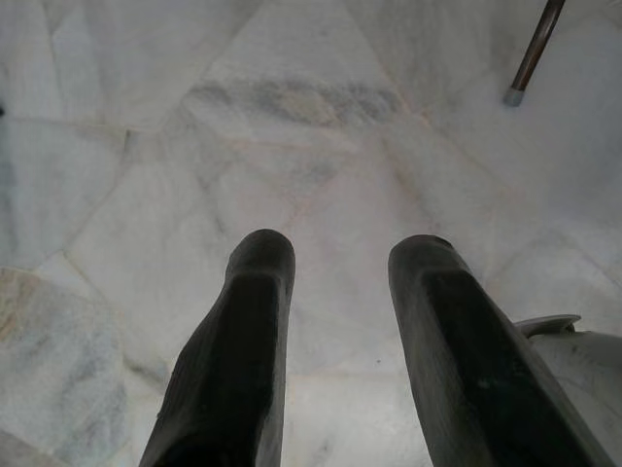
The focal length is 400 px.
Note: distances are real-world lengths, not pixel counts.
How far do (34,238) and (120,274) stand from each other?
214 millimetres

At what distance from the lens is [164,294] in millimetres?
710

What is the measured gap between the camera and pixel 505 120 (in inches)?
24.03

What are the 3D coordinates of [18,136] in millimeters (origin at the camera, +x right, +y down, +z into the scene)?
(-614, -201, 825)

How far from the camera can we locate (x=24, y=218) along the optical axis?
79.4 cm

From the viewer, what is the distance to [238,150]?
693 mm

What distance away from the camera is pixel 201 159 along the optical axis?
2.320ft

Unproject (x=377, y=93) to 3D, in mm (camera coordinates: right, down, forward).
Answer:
(107, -228, 649)

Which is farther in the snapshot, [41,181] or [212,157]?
[41,181]

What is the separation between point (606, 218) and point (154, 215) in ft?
2.43

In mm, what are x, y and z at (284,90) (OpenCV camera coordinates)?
(-49, -244, 680)

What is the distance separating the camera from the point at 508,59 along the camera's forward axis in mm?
613

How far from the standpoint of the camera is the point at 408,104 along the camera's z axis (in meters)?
0.64

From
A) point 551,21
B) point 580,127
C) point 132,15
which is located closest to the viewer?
point 551,21

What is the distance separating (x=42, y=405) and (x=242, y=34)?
78.3cm

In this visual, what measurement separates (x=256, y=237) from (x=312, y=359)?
0.59 metres

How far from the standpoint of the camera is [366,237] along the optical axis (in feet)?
2.12

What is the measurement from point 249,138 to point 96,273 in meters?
0.39

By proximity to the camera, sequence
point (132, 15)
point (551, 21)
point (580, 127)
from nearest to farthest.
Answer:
1. point (551, 21)
2. point (580, 127)
3. point (132, 15)

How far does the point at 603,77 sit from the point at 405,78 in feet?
0.95

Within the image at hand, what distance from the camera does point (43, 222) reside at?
0.78 meters

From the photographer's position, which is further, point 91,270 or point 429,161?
point 91,270
